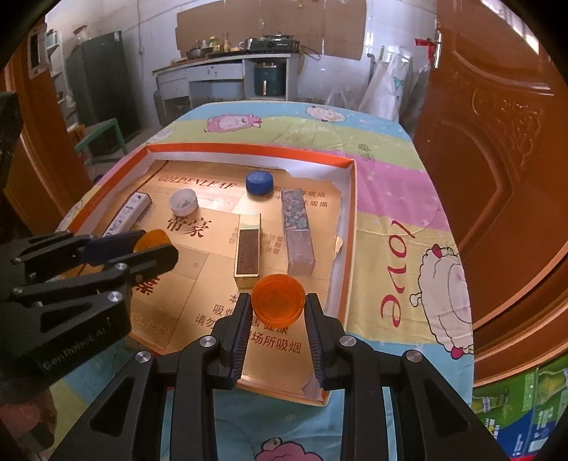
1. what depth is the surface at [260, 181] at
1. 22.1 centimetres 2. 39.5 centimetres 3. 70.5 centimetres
1
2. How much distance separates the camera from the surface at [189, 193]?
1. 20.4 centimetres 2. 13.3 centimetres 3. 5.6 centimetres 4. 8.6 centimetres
1
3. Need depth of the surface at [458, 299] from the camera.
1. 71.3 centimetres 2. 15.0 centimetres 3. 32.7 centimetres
2
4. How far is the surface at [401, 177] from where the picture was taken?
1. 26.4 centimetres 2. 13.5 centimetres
1
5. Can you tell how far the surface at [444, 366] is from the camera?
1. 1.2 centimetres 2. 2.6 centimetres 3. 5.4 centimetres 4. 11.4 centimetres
4
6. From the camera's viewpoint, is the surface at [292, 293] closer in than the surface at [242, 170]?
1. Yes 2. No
1
